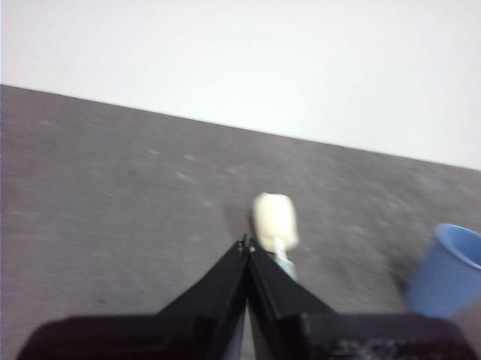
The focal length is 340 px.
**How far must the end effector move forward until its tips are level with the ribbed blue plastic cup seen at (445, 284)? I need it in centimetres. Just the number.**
21.3

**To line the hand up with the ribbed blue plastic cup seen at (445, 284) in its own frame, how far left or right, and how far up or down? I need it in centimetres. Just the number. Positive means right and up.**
[22.9, -17.9]

